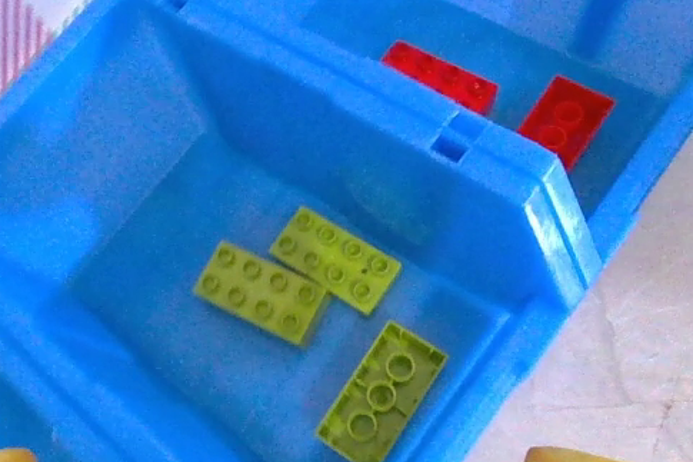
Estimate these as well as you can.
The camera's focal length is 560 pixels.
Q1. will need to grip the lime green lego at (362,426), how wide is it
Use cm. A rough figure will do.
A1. About 3 centimeters, judging by the image.

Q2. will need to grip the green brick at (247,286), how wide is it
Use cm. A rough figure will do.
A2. About 3 centimeters, judging by the image.

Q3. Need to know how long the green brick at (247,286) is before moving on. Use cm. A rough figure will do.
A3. My estimate is 7 centimeters.

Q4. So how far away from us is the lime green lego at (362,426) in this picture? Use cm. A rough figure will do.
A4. Looks like 26 centimeters.

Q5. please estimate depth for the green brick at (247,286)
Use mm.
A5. The camera is 288 millimeters from the green brick at (247,286).

